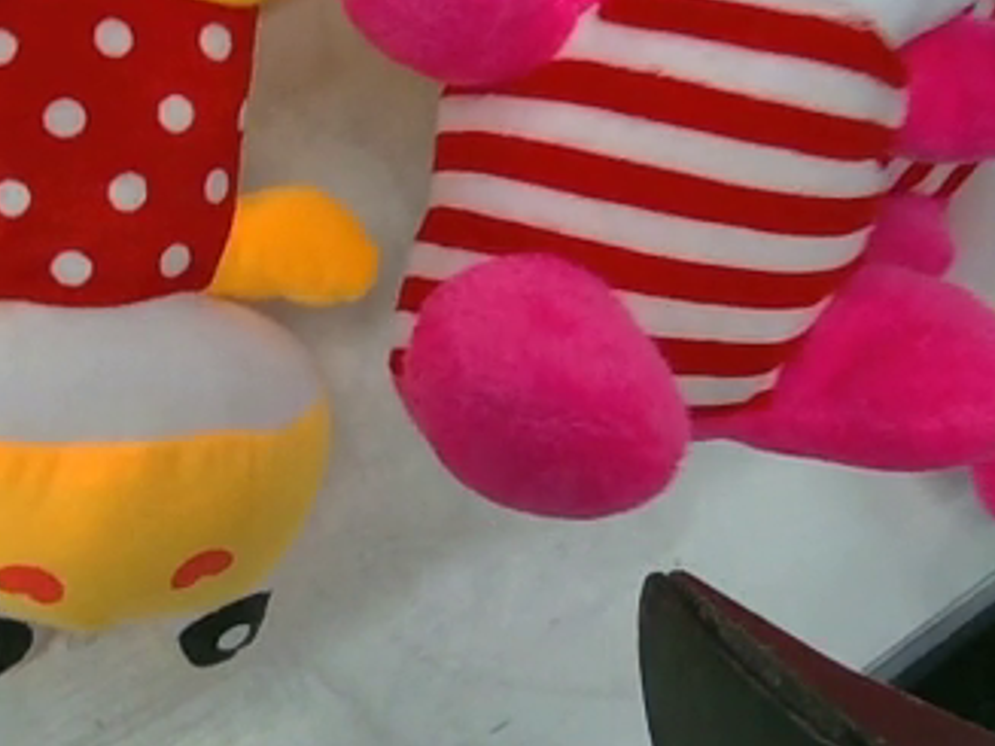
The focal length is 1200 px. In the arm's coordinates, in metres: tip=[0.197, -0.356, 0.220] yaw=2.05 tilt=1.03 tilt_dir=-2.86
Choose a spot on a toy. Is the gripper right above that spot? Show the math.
Toy: at (686, 22)
Where the gripper would land: (159, 587)
Gap right in the picture ~ 0.052 m
Gap up in the picture ~ 0.081 m
Picture right, in the arm's axes = (cos(yaw), sin(yaw)) = (cos(2.05), sin(2.05)) = (-0.461, 0.887)
Picture up, in the arm's axes = (-sin(yaw), cos(yaw)) = (-0.887, -0.461)
Move = gap right * picture right + gap up * picture up = 0.052 * (-0.461, 0.887) + 0.081 * (-0.887, -0.461) = (-0.096, 0.009) m
Goal = tip + move = (0.197, -0.356) + (-0.096, 0.009) = (0.101, -0.347) m
Distance to move = sqrt((-0.096)**2 + 0.009**2) = 0.096 m
Lined up (within 0.02 m)? 0.096 >= 0.02, so no
